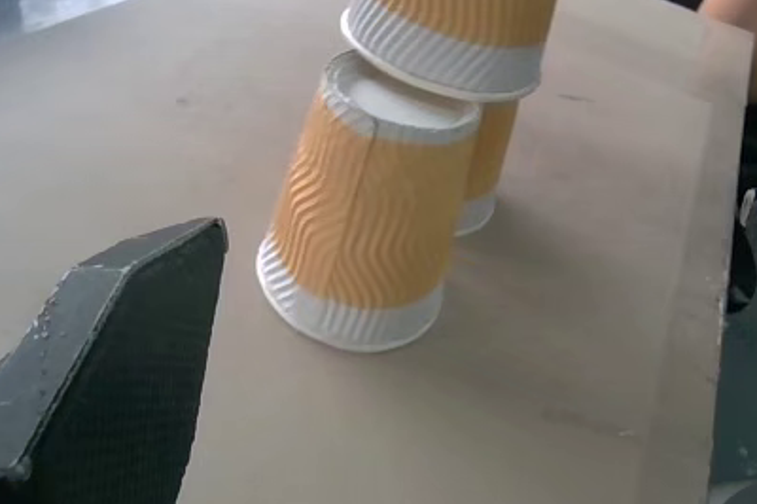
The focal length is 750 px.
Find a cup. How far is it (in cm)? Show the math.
Pixel: (356, 245)
Opposite edges: (327, 341), (418, 90)
Apparent size = √((418 − 327)² + (341 − 90)²) = 267 px
Real size ≈ 8.9 cm
Distance from the camera = focal length × real size ÷ apparent size = 750 × 8.9 ÷ 267 = 25.0 cm
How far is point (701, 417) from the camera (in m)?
0.266
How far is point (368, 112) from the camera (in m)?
0.221
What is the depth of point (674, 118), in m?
0.474
